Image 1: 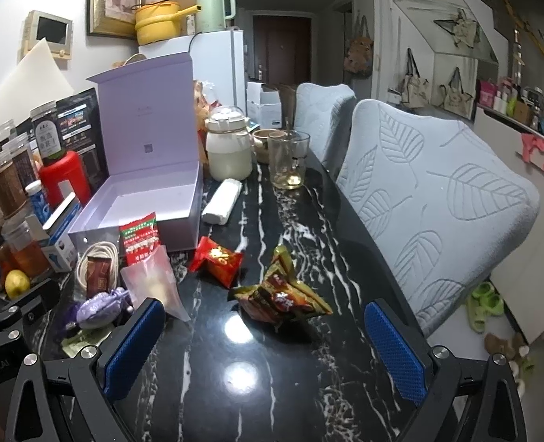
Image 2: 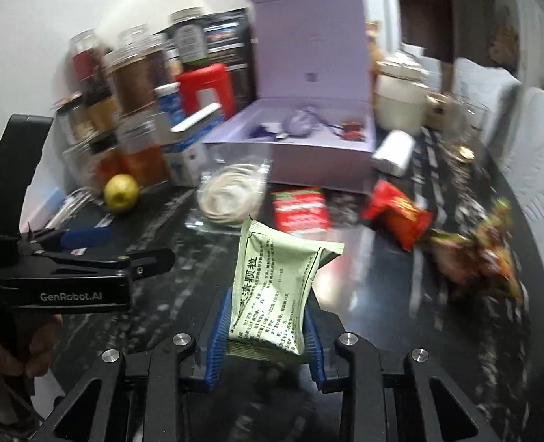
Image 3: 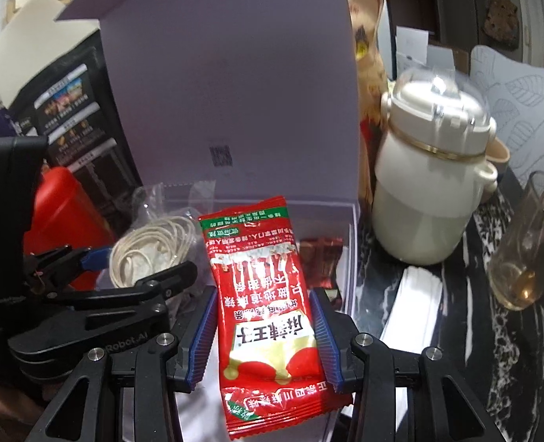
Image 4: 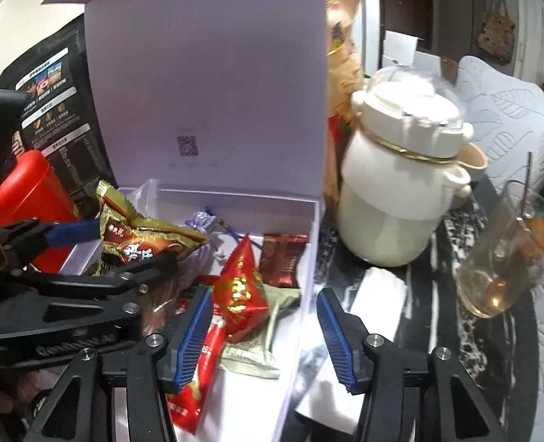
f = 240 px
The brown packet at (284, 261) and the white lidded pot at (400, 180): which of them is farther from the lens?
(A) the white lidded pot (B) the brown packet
(B) the brown packet

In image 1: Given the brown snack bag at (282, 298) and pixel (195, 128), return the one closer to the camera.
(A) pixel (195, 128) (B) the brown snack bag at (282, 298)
(B) the brown snack bag at (282, 298)

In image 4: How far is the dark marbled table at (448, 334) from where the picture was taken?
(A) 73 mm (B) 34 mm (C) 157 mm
(C) 157 mm

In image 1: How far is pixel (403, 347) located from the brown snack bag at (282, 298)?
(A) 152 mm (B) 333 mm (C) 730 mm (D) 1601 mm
(A) 152 mm

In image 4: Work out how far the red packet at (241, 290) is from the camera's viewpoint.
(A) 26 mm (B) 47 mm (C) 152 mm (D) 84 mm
(C) 152 mm

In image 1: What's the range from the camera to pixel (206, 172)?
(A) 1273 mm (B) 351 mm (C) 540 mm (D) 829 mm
(C) 540 mm

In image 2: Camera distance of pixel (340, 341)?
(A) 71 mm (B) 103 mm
(A) 71 mm

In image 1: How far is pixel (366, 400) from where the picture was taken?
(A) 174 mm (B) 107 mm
(A) 174 mm

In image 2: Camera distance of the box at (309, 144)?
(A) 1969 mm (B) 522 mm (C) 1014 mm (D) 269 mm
(D) 269 mm

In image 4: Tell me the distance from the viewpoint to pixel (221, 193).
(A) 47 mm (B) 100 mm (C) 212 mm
(C) 212 mm

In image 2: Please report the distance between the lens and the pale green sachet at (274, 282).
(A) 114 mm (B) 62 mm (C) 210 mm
(A) 114 mm

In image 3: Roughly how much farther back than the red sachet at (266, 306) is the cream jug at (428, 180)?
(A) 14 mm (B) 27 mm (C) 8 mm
(B) 27 mm

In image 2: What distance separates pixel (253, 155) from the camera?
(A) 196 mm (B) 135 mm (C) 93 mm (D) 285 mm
(D) 285 mm

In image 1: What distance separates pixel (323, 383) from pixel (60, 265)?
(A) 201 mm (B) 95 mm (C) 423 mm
(C) 423 mm

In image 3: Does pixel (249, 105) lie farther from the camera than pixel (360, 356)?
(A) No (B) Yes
(B) Yes

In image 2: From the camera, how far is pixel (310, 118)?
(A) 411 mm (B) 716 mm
(A) 411 mm

